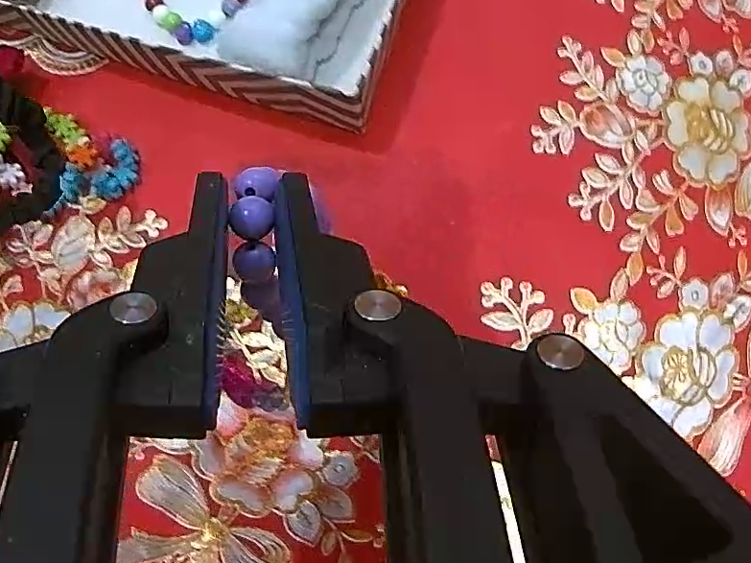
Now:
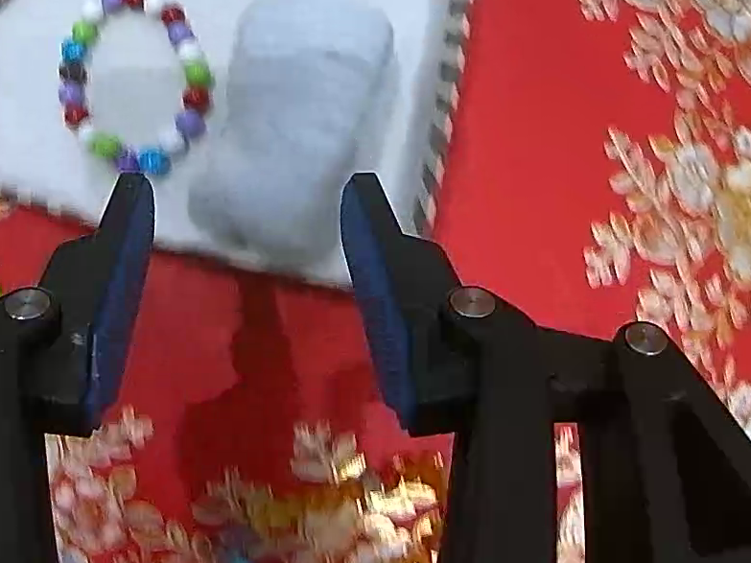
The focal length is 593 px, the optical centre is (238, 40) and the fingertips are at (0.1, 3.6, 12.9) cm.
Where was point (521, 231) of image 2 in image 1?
[476, 101]
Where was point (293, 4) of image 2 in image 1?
out of view
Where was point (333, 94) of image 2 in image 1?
out of view
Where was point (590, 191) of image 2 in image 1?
[541, 80]
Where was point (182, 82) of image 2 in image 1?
out of view
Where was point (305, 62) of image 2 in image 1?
out of view
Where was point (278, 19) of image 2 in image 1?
out of view
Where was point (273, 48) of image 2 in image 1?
out of view
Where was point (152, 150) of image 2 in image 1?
[203, 21]
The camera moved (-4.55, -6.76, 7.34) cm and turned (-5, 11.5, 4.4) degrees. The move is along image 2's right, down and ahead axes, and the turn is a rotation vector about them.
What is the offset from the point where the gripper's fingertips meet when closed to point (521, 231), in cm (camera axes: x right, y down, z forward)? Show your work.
Same point in image 1: (476, 101)
Lens distortion: too large to triangulate
Depth by eye ≈ 18.2 cm
Right of the camera ≈ 9.9 cm
Down from the camera ≈ 6.7 cm
From the fingertips = (right, down, depth) − fingertips = (9.9, 6.7, 18.2) − (0.1, 3.6, 12.9) = (9.8, 3.1, 5.3) cm
Would the fingertips close on that exact spot? no
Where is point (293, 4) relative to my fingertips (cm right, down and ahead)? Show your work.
Same point in image 1: out of view, so can't triangulate
Depth by eye ≈ 18.8 cm
Right of the camera = (x − centre x) × depth / focal length = (293 − 238) × 18.8 / 593 = 1.7 cm
Down from the camera = (y − centre y) × depth / focal length = (4 − 40) × 18.8 / 593 = -1.1 cm
From the fingertips = (right, down, depth) − fingertips = (1.7, -1.1, 18.8) − (0.1, 3.6, 12.9) = (1.6, -4.7, 5.9) cm
Would the fingertips close on that exact spot? no
